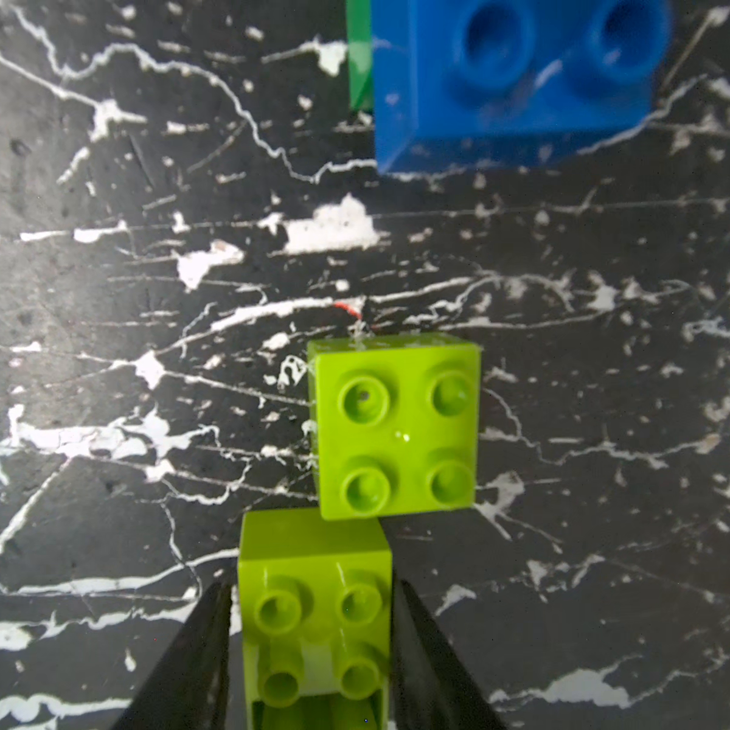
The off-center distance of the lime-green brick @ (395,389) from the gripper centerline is 0.015 m to the right.
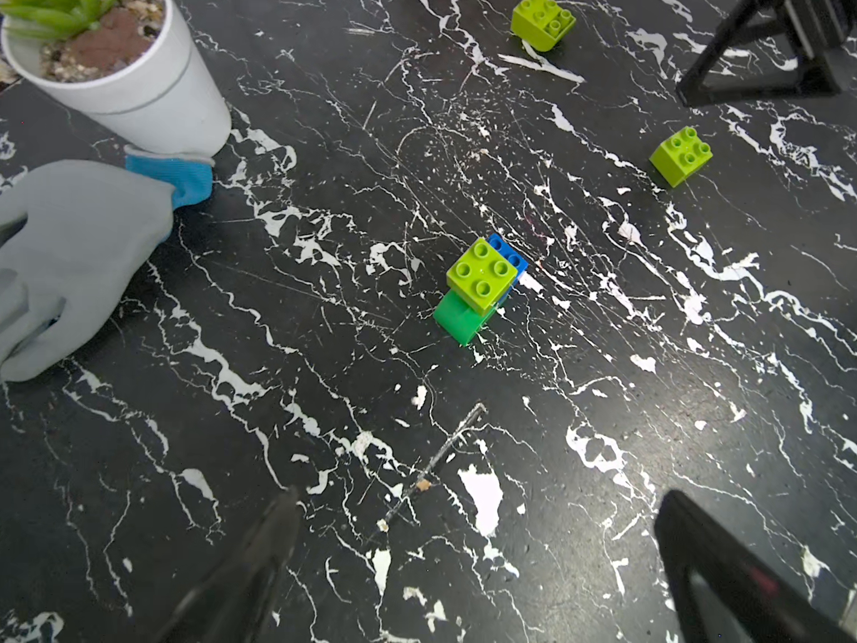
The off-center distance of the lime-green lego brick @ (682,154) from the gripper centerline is 0.161 m to the right.
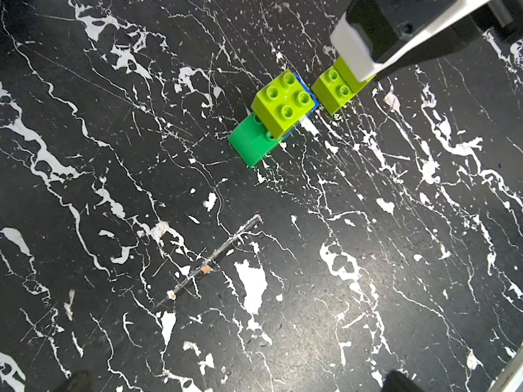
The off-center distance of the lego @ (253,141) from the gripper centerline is 0.011 m to the right.
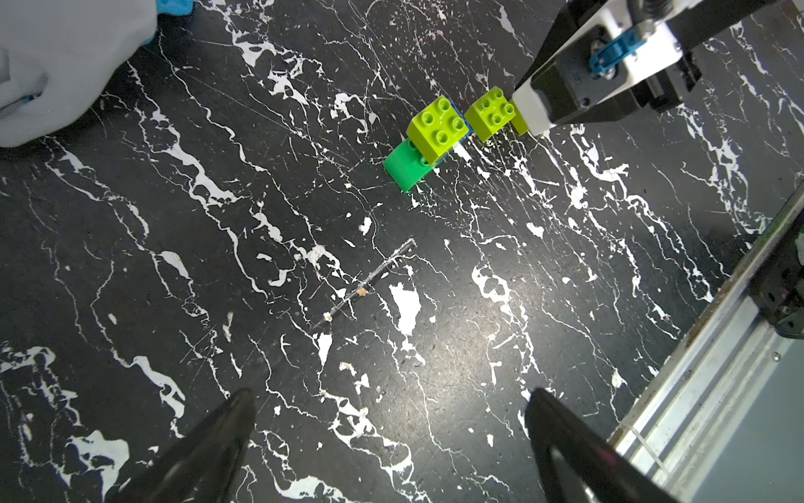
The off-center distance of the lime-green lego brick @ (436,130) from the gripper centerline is 0.031 m to the right.
